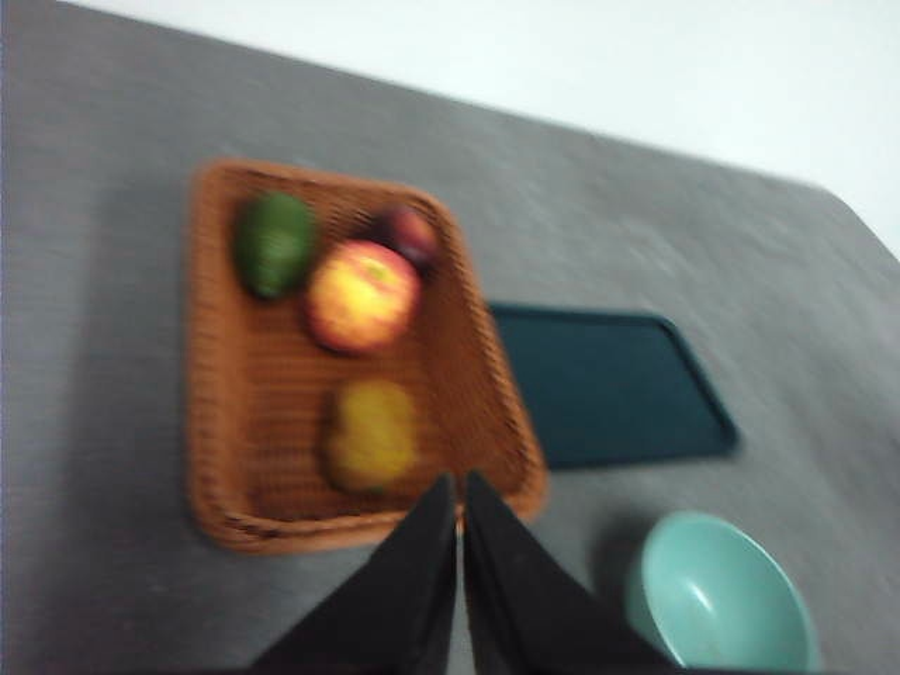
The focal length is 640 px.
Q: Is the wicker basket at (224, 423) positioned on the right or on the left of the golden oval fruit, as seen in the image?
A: left
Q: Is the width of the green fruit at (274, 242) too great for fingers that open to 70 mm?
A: nope
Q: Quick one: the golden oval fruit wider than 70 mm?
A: nope
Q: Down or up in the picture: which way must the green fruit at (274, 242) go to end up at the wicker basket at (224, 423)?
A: down
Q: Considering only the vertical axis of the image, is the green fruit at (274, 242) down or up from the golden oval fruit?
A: up
